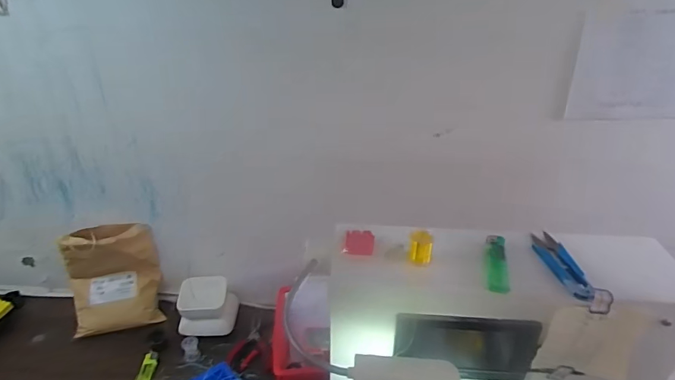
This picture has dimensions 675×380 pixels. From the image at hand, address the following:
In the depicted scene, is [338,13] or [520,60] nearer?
[338,13]

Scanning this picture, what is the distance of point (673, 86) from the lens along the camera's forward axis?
61.1cm

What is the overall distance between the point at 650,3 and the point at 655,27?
3.2 cm

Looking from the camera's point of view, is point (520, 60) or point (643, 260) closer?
point (643, 260)

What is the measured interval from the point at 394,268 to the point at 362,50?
34.1 centimetres

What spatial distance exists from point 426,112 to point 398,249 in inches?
12.62

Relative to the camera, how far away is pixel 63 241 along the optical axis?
72.8 centimetres

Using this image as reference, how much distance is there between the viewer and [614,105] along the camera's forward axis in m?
0.646

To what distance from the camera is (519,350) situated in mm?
443

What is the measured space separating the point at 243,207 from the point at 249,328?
0.732ft

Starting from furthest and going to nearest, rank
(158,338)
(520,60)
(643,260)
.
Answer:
(158,338) → (520,60) → (643,260)

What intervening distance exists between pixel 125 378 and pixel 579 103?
2.689 feet

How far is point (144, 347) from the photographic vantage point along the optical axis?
0.737 meters

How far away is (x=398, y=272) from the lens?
440mm

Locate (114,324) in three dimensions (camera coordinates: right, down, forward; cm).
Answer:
(-39.4, 23.8, 77.3)

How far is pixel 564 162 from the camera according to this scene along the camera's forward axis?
713 mm

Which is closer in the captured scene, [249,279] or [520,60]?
[520,60]

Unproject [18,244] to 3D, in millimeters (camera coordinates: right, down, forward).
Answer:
(-634, 109, 869)

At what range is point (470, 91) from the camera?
0.704m

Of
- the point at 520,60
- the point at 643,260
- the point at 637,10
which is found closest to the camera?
the point at 643,260

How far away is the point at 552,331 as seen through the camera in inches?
16.40

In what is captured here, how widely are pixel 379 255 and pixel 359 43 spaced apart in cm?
32.9

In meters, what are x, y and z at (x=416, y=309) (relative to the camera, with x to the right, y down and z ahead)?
(0.079, 0.120, 0.437)
